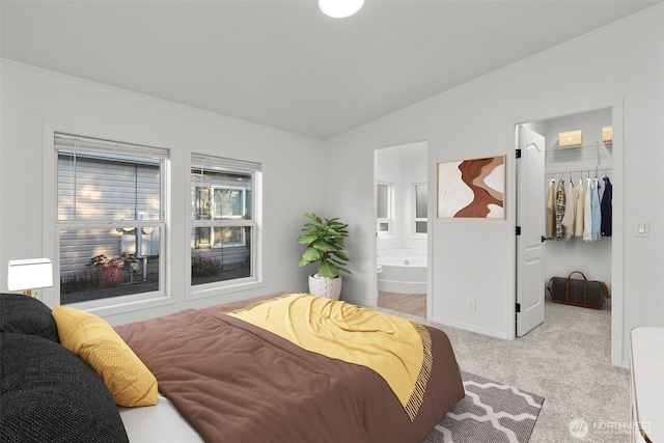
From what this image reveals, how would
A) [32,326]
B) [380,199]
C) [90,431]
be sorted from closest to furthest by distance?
1. [90,431]
2. [32,326]
3. [380,199]

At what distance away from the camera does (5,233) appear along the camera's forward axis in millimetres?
2463

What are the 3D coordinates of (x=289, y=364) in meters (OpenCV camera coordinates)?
(-0.19, 0.63, 1.48)

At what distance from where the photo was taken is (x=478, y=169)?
346 cm

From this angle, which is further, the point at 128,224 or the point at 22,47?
the point at 128,224

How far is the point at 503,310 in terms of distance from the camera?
10.9 ft

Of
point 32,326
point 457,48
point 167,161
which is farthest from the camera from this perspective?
point 167,161

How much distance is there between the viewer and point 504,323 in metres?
3.31

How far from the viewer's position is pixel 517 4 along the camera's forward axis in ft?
7.86

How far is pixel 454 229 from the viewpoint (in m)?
3.65

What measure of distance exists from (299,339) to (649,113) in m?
3.05

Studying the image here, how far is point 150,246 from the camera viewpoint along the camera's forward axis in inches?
134

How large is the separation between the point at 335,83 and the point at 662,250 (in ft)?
9.92

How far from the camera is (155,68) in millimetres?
2742

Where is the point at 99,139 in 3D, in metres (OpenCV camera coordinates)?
(-2.06, -0.73, 2.95)

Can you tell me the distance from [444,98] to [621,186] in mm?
1851

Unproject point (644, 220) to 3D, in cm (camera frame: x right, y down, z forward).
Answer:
(239, -1, 255)

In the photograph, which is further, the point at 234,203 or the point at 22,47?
the point at 234,203

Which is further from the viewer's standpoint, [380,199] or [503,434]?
[380,199]

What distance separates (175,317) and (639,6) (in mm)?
3974

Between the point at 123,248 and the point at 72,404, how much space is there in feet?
9.68

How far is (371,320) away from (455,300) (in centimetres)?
195

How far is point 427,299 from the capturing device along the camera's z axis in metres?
3.89
